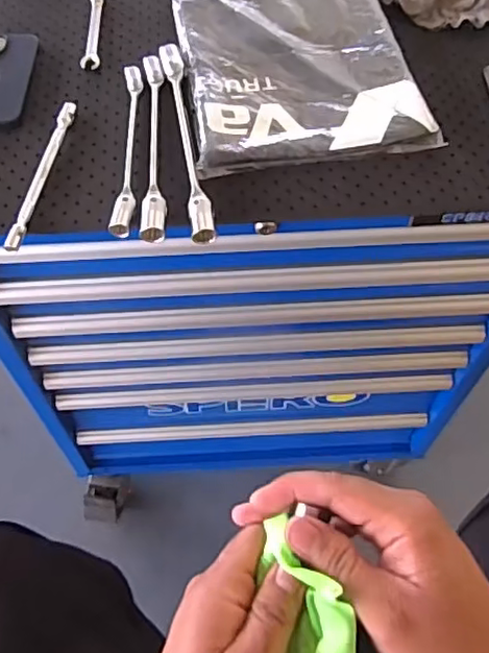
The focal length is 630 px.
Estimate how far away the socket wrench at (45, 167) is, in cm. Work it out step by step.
Opposite edges: (72, 102), (8, 251)
True span across the view ≈ 15.9 cm
Span in the image = √((72 - 8)² + (251 - 102)²) = 162 px
Depth = focal length · true span / span in the image = 630 · 15.9 / 162 = 61.8 cm
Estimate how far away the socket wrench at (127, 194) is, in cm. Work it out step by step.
Opposite edges: (137, 66), (119, 237)
True span across the view ≈ 17.3 cm
Span in the image = √((137 - 119)² + (237 - 66)²) = 172 px
Depth = focal length · true span / span in the image = 630 · 17.3 / 172 = 63.4 cm
